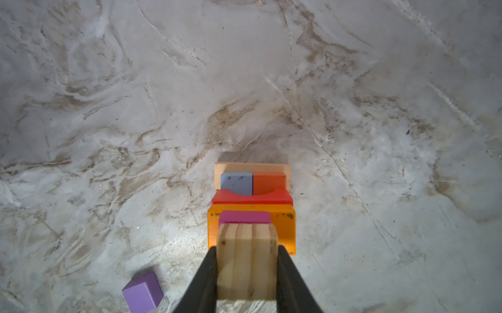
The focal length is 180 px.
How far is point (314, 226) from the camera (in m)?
0.187
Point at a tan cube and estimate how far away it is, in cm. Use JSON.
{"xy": [247, 270], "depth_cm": 8.1}
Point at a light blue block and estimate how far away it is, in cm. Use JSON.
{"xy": [236, 184], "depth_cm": 15.7}
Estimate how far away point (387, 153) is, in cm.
18.0
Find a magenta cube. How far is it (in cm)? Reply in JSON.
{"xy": [244, 217], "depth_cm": 10.6}
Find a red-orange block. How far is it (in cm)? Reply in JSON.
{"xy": [268, 183], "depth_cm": 15.6}
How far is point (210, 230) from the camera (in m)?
0.115
